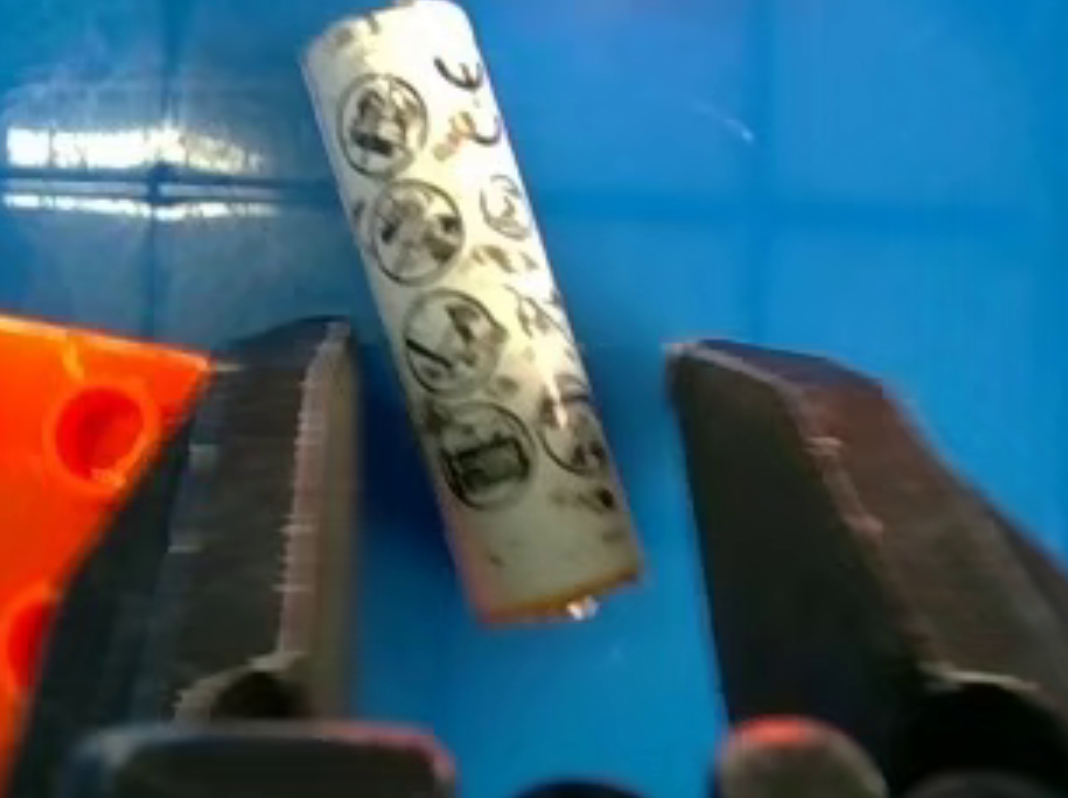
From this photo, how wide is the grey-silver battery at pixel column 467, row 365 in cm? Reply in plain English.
The grey-silver battery at pixel column 467, row 365 is approximately 1.4 centimetres in width.
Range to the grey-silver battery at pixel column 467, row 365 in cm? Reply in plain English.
The picture puts the grey-silver battery at pixel column 467, row 365 at a depth of 10.6 centimetres.
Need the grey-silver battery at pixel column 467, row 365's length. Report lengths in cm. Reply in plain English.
From one end to the other, the grey-silver battery at pixel column 467, row 365 is roughly 4.9 centimetres.
